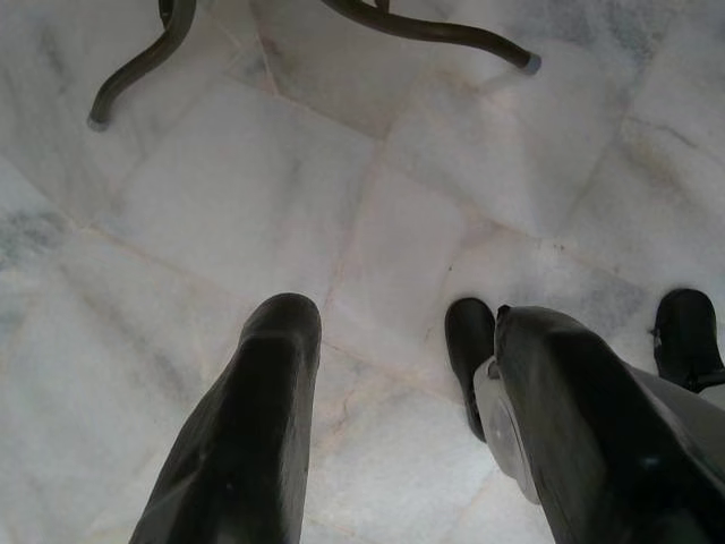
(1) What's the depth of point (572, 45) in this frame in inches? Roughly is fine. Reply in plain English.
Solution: The camera sees point (572, 45) at a depth of 25 in.
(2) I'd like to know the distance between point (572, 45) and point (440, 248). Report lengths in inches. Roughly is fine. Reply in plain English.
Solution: The segment joining point (572, 45) and point (440, 248) has a length of 13 in.
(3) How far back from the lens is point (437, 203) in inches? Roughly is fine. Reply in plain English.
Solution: The camera sees point (437, 203) at a depth of 26 in.
